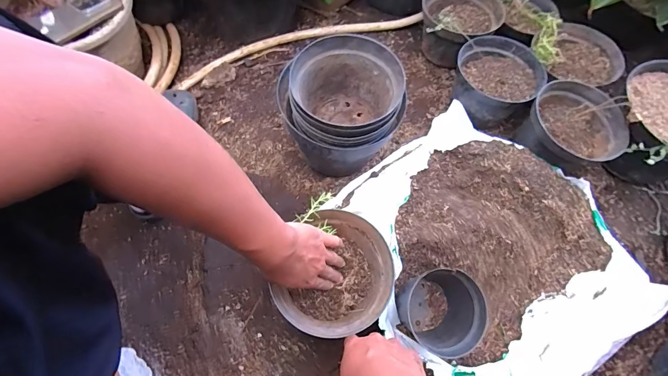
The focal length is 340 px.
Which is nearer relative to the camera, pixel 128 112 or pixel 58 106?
pixel 58 106

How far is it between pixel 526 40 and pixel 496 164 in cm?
33.2

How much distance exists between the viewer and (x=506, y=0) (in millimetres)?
791

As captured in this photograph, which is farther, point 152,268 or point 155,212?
point 152,268

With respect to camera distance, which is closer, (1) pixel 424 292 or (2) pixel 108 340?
(2) pixel 108 340

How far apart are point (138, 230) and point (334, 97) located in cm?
44.4

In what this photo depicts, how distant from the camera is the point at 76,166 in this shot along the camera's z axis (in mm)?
199

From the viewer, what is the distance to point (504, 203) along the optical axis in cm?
62.1

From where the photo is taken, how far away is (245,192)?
317 millimetres

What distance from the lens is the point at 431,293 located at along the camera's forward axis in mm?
572

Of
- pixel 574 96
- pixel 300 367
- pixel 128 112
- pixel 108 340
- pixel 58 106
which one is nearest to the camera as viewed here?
pixel 58 106

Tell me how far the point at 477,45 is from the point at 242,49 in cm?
53.2

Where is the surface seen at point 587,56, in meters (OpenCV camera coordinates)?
(0.544, -0.283, 0.723)

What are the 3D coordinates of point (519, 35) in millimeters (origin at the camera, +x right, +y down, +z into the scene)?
(406, -335, 739)

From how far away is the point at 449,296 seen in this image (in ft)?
1.859

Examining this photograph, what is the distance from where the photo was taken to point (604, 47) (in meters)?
0.723

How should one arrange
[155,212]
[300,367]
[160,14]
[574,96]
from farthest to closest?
[160,14] → [574,96] → [300,367] → [155,212]

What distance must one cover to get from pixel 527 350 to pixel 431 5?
29.25 inches

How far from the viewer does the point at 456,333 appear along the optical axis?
1.660ft

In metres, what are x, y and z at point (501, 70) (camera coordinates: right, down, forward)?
(0.350, -0.245, 0.704)

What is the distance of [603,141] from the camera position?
0.656 m

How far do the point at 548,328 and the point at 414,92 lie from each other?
1.785ft

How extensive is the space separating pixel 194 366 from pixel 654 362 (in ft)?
2.455
